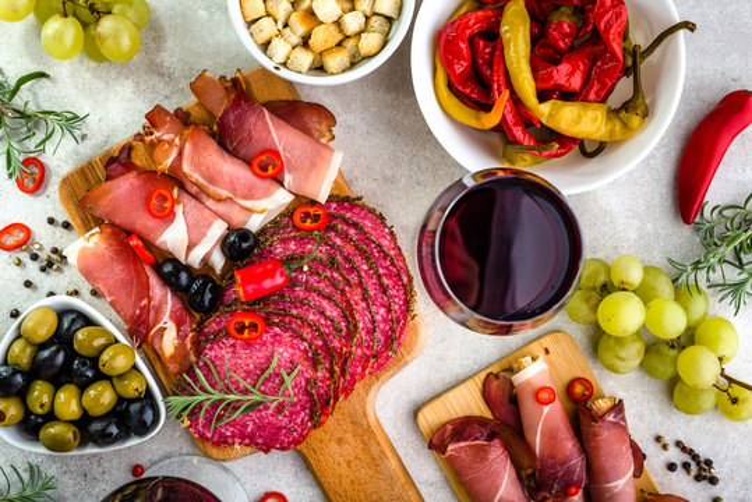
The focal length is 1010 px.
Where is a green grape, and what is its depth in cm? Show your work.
Position in the image: (116, 38)
Edge pixels: (101, 18), (133, 56)
Apparent span = √((133 - 101)² + (56 - 18)²) = 50 px
True span ≈ 2.9 cm
Depth = focal length · true span / apparent span = 1010 · 2.9 / 50 = 58.6 cm
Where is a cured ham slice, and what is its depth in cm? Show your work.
Position in the image: (268, 134)
Edge pixels: (194, 82), (331, 184)
Apparent span = √((331 - 194)² + (184 - 82)²) = 171 px
True span ≈ 9.9 cm
Depth = focal length · true span / apparent span = 1010 · 9.9 / 171 = 58.5 cm
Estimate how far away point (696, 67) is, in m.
0.63
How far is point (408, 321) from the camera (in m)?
0.59
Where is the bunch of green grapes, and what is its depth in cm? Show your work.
Position in the image: (668, 324)
Edge pixels: (582, 268), (751, 407)
Apparent span = √((751 - 582)² + (407 - 268)²) = 219 px
True span ≈ 13.3 cm
Depth = focal length · true span / apparent span = 1010 · 13.3 / 219 = 61.3 cm
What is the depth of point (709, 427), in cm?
64.3
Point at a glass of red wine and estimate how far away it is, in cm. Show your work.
Position in the image: (500, 251)
Edge pixels: (480, 332), (521, 170)
Apparent span = √((521 - 480)² + (332 - 170)²) = 167 px
True span ≈ 8.3 cm
Depth = focal length · true span / apparent span = 1010 · 8.3 / 167 = 50.2 cm
